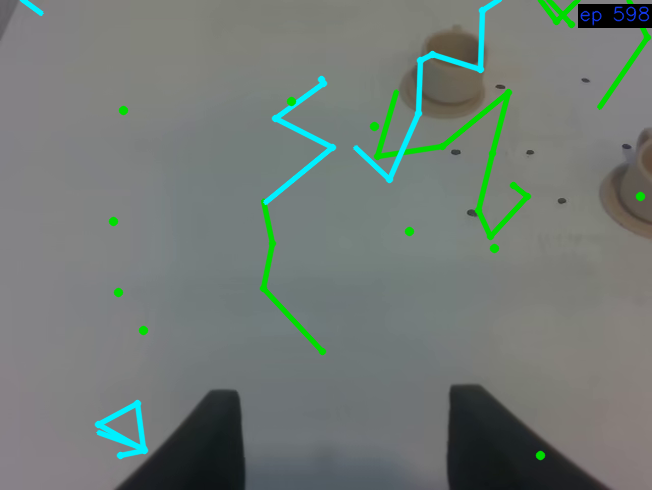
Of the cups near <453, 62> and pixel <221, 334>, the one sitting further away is the cups near <453, 62>.
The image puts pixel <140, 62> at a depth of 525 mm.
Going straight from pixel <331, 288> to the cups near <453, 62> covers 261 mm.
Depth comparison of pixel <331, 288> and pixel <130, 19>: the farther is pixel <130, 19>.
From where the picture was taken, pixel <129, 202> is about 421 mm away.
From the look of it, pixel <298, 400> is 325 mm from the camera.
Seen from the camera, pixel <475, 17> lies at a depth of 567 mm.
